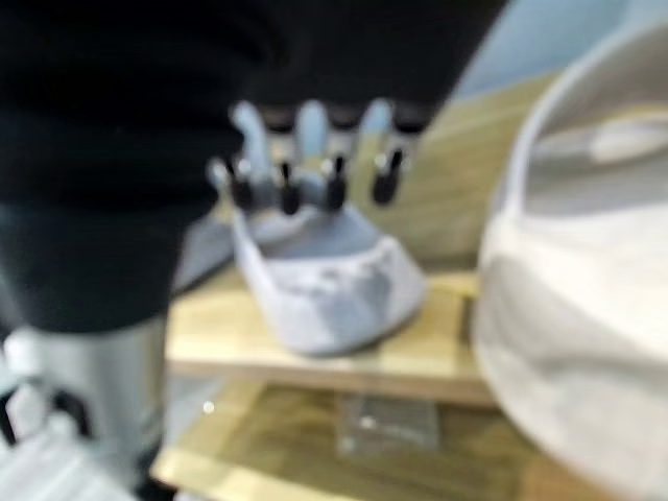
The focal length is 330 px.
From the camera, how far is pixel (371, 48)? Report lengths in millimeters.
It's roughly 64 mm from the lens.
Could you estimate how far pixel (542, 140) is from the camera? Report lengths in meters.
0.160 m, roughly.
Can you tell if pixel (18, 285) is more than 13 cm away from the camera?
no
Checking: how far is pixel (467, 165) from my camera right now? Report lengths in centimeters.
Looks like 29.3 cm.
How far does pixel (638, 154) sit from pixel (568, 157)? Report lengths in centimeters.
That's roughly 2.8 cm.
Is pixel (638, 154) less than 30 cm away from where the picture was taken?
yes
